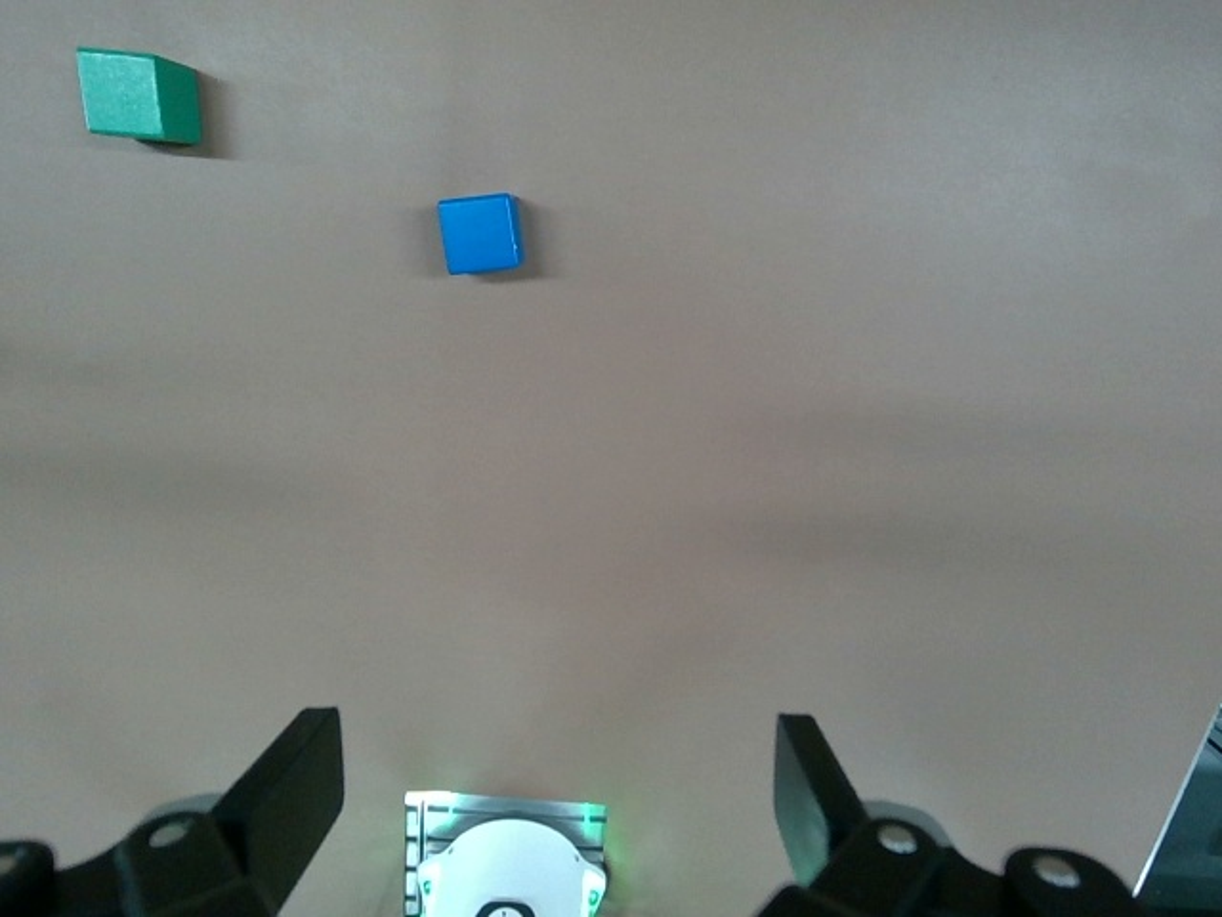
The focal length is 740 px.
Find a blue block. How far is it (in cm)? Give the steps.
Location: (482, 230)
Edge pixels: (443, 239), (521, 229)
Apparent size = √((521 - 443)² + (239 - 229)²) = 79 px
True size ≈ 5.4 cm
Distance = focal length · true size / apparent size = 740 · 5.4 / 79 = 50.6 cm
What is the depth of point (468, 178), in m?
0.54
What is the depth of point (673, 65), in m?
0.52
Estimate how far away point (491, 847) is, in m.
0.69
